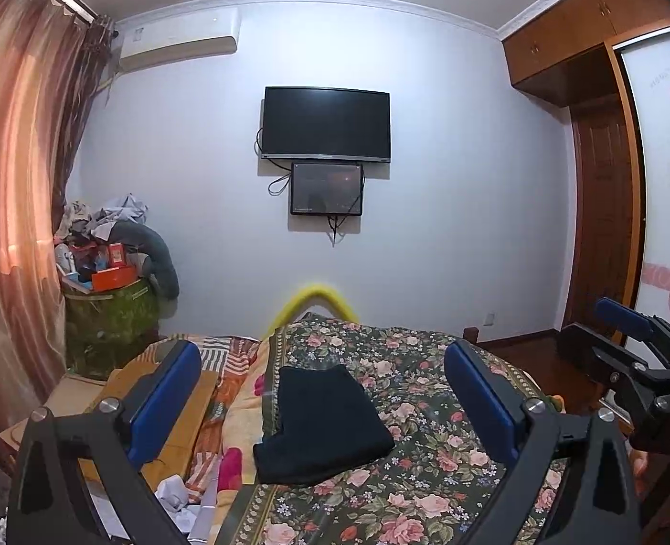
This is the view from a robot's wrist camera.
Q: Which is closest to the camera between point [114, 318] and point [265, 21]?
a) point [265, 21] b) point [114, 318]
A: b
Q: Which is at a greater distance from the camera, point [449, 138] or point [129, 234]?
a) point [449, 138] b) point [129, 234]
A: a
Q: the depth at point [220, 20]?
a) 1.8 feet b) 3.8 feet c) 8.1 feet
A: b
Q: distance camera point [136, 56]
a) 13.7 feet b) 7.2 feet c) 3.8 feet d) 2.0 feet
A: c
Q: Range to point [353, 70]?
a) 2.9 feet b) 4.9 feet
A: b
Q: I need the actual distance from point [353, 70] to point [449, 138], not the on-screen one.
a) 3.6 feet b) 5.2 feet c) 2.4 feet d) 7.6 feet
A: c
